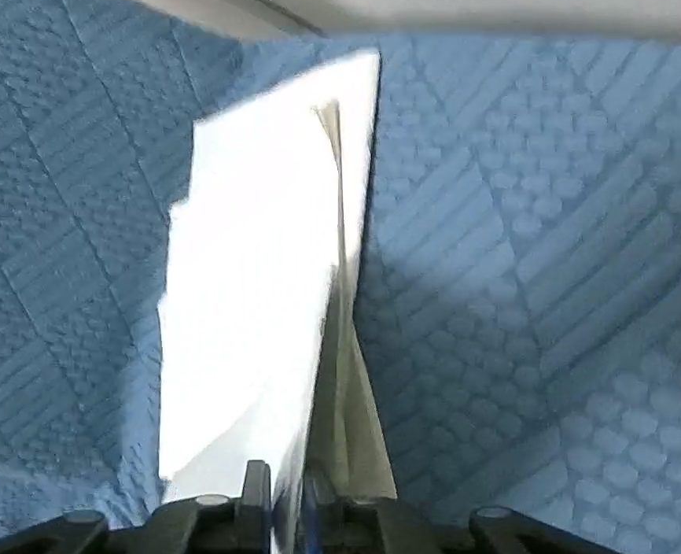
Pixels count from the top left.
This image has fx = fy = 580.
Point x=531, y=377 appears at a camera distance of 20 centimetres.
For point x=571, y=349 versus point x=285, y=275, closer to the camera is point x=571, y=349.
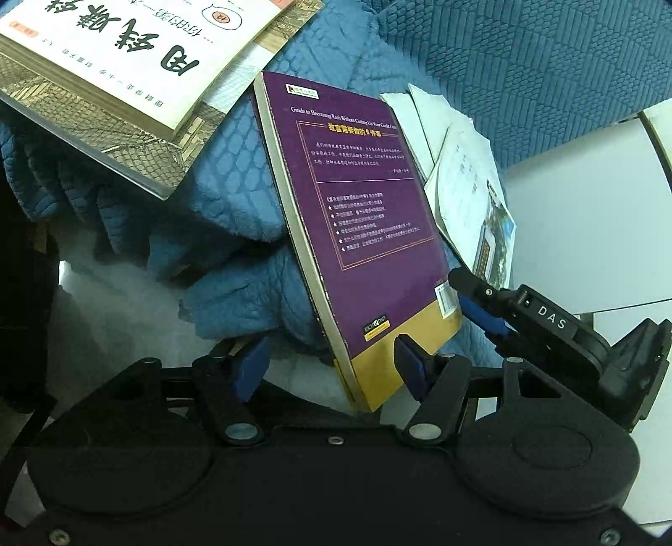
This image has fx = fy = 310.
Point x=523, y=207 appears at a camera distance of 55 centimetres.
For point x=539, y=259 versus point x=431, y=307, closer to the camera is point x=431, y=307.
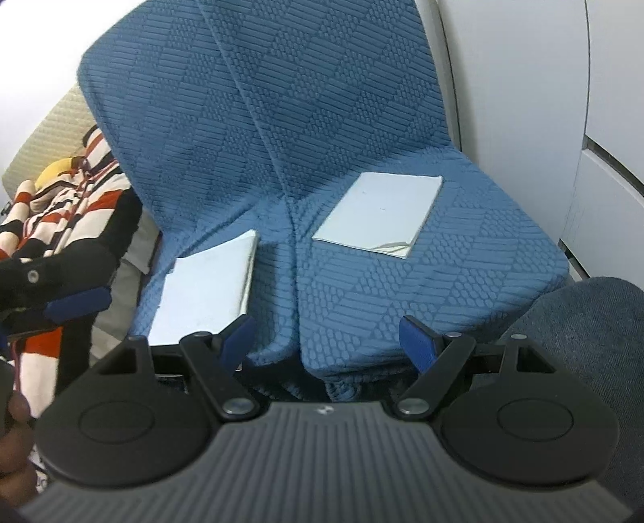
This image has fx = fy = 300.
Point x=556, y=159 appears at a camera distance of 36 centimetres.
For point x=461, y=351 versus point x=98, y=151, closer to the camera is point x=461, y=351.
